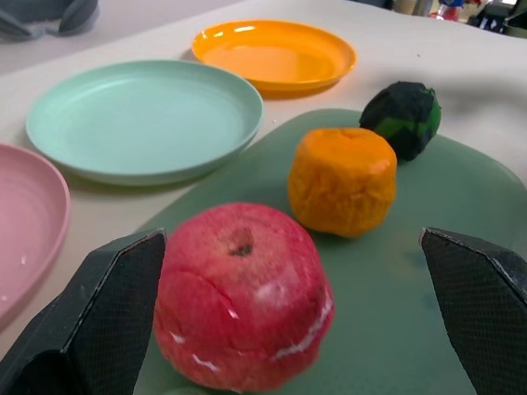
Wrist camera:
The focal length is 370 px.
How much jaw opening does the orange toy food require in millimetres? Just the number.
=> 62
